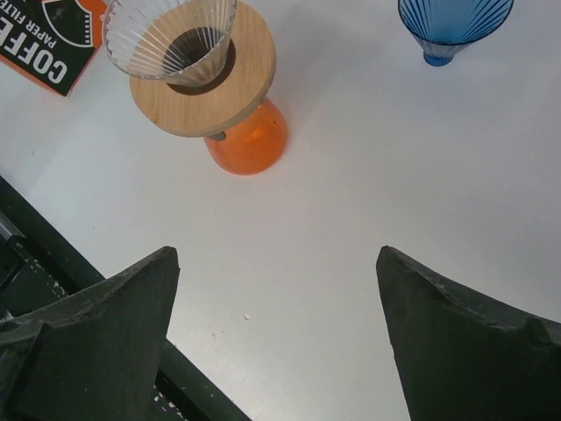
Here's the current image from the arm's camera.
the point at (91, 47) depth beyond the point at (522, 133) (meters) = 0.129
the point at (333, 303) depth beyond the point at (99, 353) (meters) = 0.284
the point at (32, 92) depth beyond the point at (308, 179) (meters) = 0.108
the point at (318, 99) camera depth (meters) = 0.422
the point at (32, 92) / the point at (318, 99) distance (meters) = 0.392
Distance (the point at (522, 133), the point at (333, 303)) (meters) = 0.251
